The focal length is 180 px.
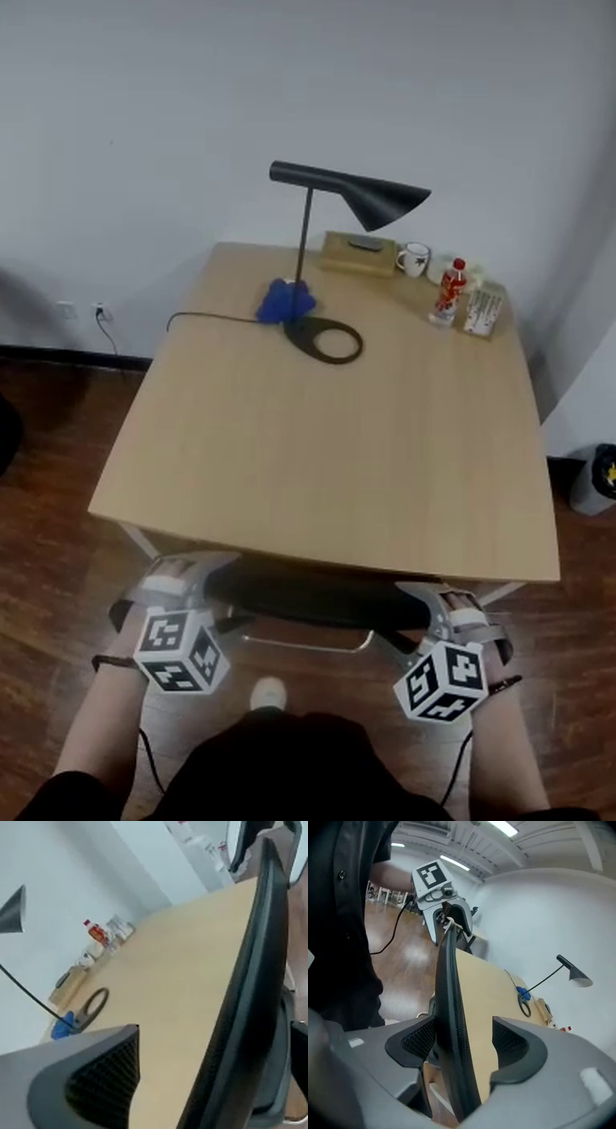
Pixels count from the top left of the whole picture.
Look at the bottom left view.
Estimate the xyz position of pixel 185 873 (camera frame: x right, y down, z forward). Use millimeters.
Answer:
(247, -916, 1491)

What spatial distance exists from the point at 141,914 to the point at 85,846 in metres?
0.678

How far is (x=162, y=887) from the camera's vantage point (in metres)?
1.289

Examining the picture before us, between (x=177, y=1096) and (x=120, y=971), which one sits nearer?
(x=177, y=1096)

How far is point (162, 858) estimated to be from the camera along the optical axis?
4.248ft

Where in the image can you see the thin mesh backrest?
(249, 976)

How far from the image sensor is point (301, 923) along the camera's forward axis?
3.593 feet

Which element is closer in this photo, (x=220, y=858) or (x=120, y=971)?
(x=120, y=971)

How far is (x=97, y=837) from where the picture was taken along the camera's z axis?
113.8cm

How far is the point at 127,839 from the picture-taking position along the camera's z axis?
108.1 centimetres

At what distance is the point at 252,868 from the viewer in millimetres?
2231

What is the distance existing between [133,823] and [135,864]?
0.329m

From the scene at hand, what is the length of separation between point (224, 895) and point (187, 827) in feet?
4.917

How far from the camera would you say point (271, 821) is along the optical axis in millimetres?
149

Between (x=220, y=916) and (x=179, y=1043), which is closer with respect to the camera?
(x=179, y=1043)

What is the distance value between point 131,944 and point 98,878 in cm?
69.1

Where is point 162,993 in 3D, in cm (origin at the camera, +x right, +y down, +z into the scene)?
(2.3, 5.1, 52.6)

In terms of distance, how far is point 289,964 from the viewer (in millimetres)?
1034
